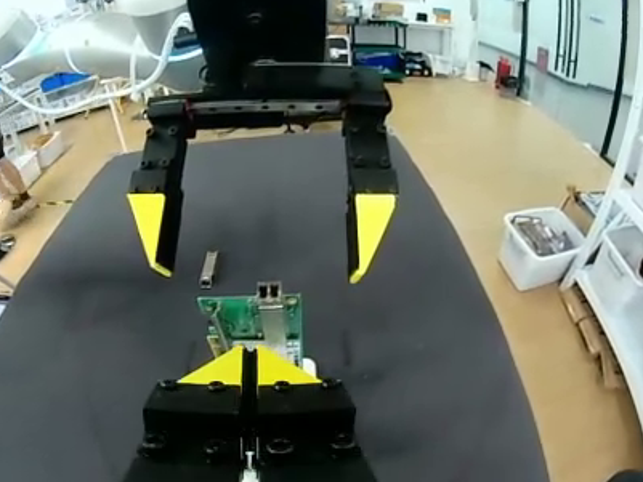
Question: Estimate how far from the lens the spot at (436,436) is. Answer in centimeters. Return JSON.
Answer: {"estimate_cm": 25.7}

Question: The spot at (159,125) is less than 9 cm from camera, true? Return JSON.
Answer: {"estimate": false}

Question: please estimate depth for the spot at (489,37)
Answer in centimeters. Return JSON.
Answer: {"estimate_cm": 346.5}

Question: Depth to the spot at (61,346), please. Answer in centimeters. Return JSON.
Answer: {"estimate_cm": 31.3}

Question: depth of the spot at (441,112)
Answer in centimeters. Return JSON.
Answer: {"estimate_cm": 279.1}

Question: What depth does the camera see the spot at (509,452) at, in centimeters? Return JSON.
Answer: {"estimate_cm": 23.2}

